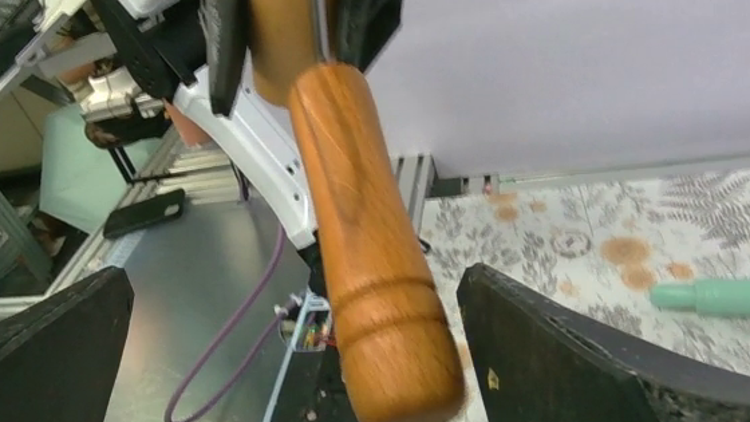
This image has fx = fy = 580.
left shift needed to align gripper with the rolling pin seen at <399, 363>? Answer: Nope.
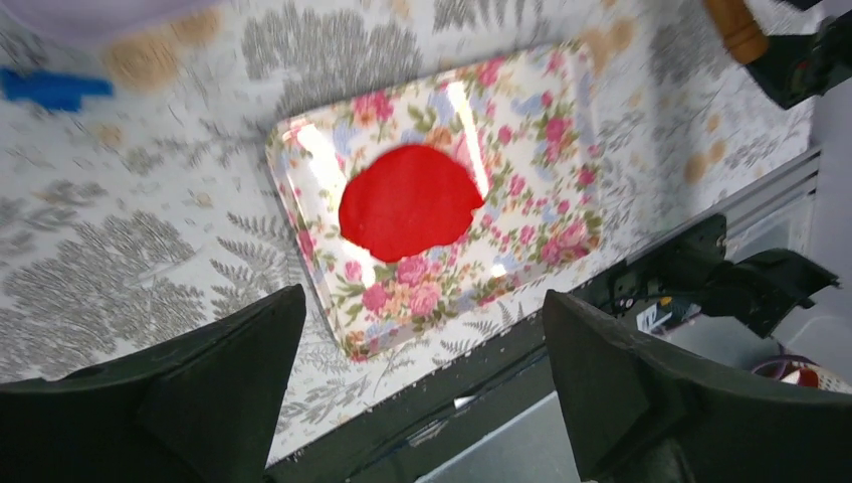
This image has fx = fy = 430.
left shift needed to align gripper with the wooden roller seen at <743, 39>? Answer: Nope.
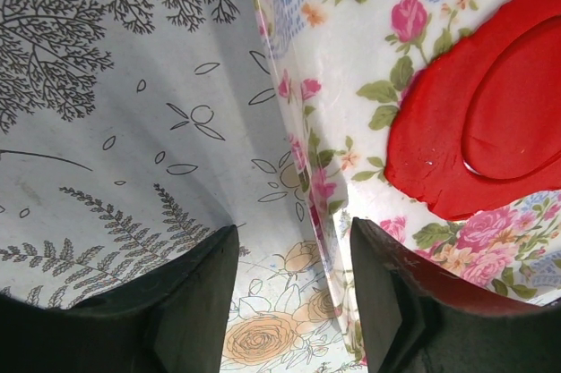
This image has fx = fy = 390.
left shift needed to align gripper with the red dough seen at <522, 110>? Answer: Nope.
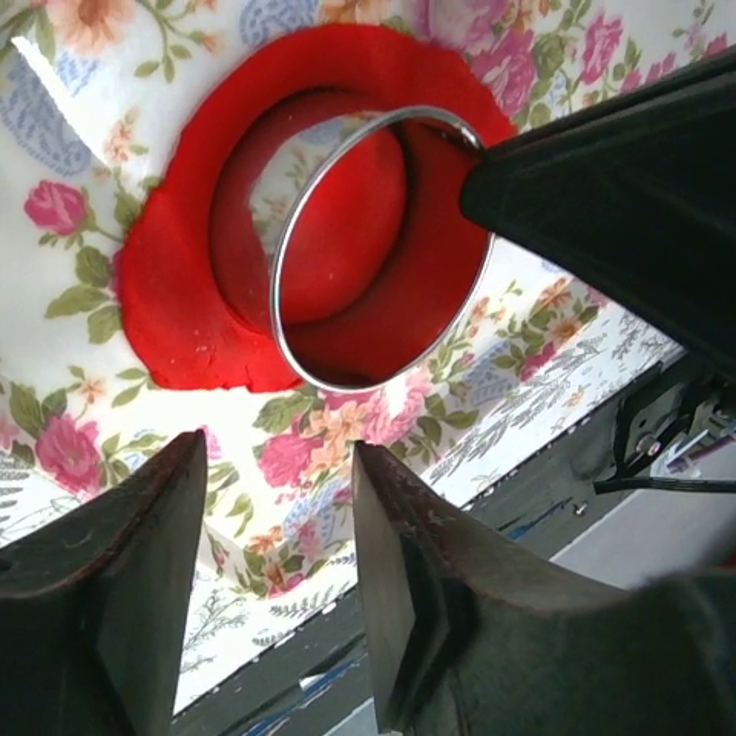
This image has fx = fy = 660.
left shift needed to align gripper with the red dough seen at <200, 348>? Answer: Yep.
